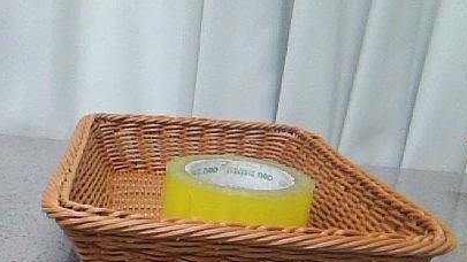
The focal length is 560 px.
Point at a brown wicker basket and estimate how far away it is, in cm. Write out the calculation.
Position in the image: (367, 237)
Opposite edges: (43, 208), (438, 219)
Size in pixels = sqrt((438 - 43)^2 + (219 - 208)^2) = 395 px
Physical size ≈ 23.9 cm
Distance = focal length * physical size / size in pixels = 560 * 23.9 / 395 = 33.9 cm
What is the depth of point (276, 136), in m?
0.614
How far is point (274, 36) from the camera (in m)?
0.744
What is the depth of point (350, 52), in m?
0.754
